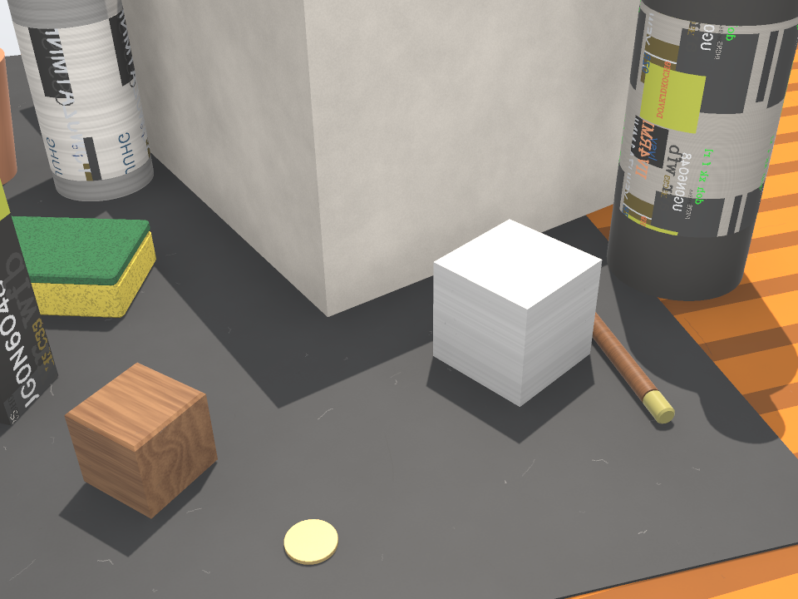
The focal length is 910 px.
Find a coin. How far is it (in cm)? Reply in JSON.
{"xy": [311, 542], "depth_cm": 35.9}
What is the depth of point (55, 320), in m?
0.489
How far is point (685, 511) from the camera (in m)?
0.371
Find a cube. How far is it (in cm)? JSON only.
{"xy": [143, 438], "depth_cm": 35.4}
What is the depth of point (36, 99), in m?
0.569
